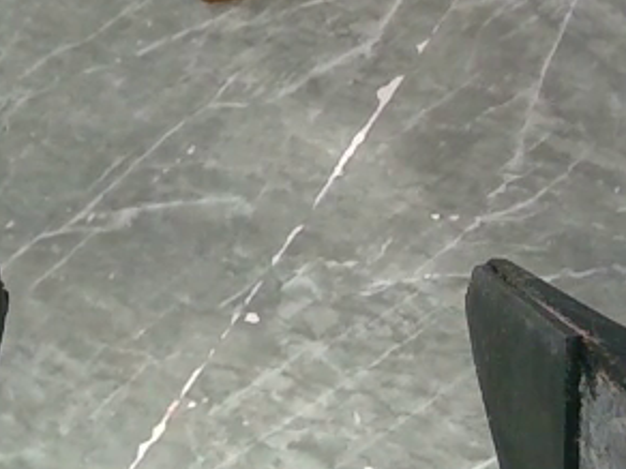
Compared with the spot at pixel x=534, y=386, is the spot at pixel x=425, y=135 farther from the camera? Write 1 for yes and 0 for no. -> 1
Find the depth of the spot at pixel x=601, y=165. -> 0.466 metres
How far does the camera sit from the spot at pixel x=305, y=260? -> 0.502 metres
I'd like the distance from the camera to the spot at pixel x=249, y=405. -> 0.480 metres
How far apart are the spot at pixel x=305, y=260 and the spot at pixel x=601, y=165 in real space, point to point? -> 0.174 metres
